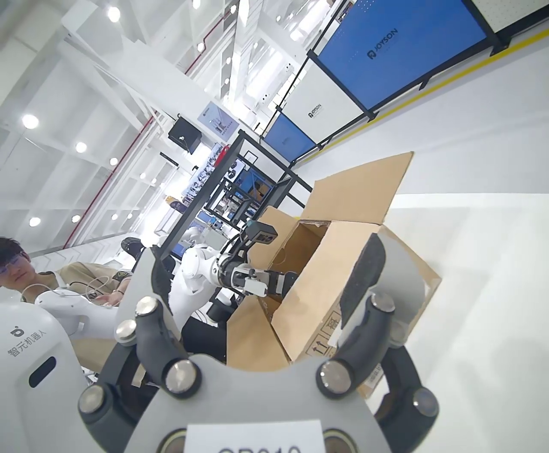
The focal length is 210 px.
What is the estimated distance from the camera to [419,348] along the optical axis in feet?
0.990

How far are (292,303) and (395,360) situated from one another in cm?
31.4

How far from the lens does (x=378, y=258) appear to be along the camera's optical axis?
8.4 centimetres

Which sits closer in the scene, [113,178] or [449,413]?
[449,413]

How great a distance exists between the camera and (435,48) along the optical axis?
1.678 m

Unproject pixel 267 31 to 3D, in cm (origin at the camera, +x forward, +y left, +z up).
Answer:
(392.4, -0.2, 400.7)

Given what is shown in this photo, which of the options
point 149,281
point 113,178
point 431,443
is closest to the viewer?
point 149,281

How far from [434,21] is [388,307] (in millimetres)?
2646

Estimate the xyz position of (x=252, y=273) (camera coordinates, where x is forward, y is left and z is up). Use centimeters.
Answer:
(38.9, 2.9, -8.9)

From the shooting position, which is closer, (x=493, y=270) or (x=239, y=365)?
(x=493, y=270)

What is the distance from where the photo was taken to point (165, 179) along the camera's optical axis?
5265mm

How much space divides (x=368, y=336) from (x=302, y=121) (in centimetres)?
412.4

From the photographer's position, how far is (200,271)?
1.515ft

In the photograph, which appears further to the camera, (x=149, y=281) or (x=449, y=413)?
(x=449, y=413)

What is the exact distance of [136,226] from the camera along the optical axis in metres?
5.310

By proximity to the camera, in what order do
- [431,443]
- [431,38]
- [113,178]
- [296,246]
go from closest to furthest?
[431,443], [296,246], [431,38], [113,178]

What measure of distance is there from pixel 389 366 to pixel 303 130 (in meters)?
4.225

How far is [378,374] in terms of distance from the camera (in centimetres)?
32.5

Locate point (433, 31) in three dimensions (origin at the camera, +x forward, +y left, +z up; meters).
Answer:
(1.558, -1.454, 1.715)

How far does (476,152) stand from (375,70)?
172.1cm

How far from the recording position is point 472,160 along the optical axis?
112.9 cm

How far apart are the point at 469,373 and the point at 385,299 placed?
1.012ft

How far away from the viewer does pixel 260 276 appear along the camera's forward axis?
0.415 meters
